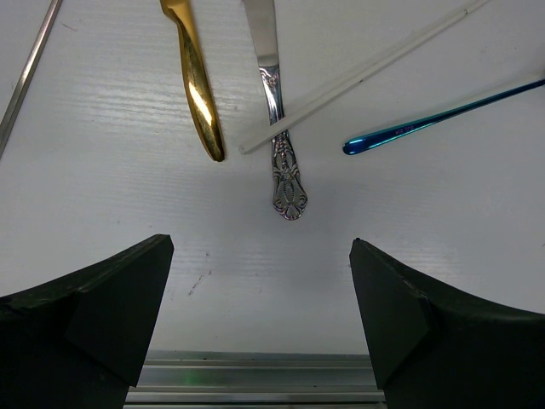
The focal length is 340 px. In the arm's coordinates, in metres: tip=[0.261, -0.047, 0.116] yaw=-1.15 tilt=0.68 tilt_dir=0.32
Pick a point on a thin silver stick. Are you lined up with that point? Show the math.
Thin silver stick: at (6, 125)
Where the gripper would land if lowered straight down: (254, 200)
Offset right in the image ≈ -0.173 m
Offset up in the image ≈ 0.054 m
Image right, in the arm's axes = (cos(yaw), sin(yaw)) = (cos(-1.15), sin(-1.15)) = (0.408, -0.913)
Image up, in the arm's axes = (-sin(yaw), cos(yaw)) = (0.913, 0.408)
Move = offset right · image right + offset up · image up = -0.173 · (0.408, -0.913) + 0.054 · (0.913, 0.408) = (-0.021, 0.180) m
Target = tip + move = (0.261, -0.047) + (-0.021, 0.180) = (0.240, 0.133) m
Distance to move = √((-0.021)² + 0.180²) = 0.181 m
Lined up (within 0.02 m)? 0.181 ≥ 0.02, so no
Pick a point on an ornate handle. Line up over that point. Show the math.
Ornate handle: at (290, 199)
Where the gripper would land if lowered straight down: (254, 200)
Offset right in the image ≈ 0.028 m
Offset up in the image ≈ 0.001 m
Image right, in the arm's axes = (cos(yaw), sin(yaw)) = (cos(-1.15), sin(-1.15)) = (0.408, -0.913)
Image up, in the arm's axes = (-sin(yaw), cos(yaw)) = (0.913, 0.408)
Move = offset right · image right + offset up · image up = 0.028 · (0.408, -0.913) + 0.001 · (0.913, 0.408) = (0.012, -0.025) m
Target = tip + move = (0.261, -0.047) + (0.012, -0.025) = (0.273, -0.072) m
Distance to move = √(0.012² + (-0.025)²) = 0.028 m
Lined up already (within 0.02 m)? 0.028 ≥ 0.02, so no
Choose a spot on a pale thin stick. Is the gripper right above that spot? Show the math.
Pale thin stick: at (258, 135)
Where the gripper would land if lowered straight down: (254, 200)
Offset right in the image ≈ 0.003 m
Offset up in the image ≈ 0.048 m
Image right, in the arm's axes = (cos(yaw), sin(yaw)) = (cos(-1.15), sin(-1.15)) = (0.408, -0.913)
Image up, in the arm's axes = (-sin(yaw), cos(yaw)) = (0.913, 0.408)
Move = offset right · image right + offset up · image up = 0.003 · (0.408, -0.913) + 0.048 · (0.913, 0.408) = (0.045, 0.017) m
Target = tip + move = (0.261, -0.047) + (0.045, 0.017) = (0.306, -0.030) m
Distance to move = √(0.045² + 0.017²) = 0.048 m
Lined up (within 0.02 m)? 0.048 ≥ 0.02, so no
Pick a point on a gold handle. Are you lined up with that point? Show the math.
Gold handle: at (209, 123)
Where the gripper would land if lowered straight down: (254, 200)
Offset right in the image ≈ -0.032 m
Offset up in the image ≈ 0.057 m
Image right, in the arm's axes = (cos(yaw), sin(yaw)) = (cos(-1.15), sin(-1.15)) = (0.408, -0.913)
Image up, in the arm's axes = (-sin(yaw), cos(yaw)) = (0.913, 0.408)
Move = offset right · image right + offset up · image up = -0.032 · (0.408, -0.913) + 0.057 · (0.913, 0.408) = (0.039, 0.052) m
Target = tip + move = (0.261, -0.047) + (0.039, 0.052) = (0.300, 0.005) m
Distance to move = √(0.039² + 0.052²) = 0.065 m
Lined up (within 0.02 m)? 0.065 ≥ 0.02, so no
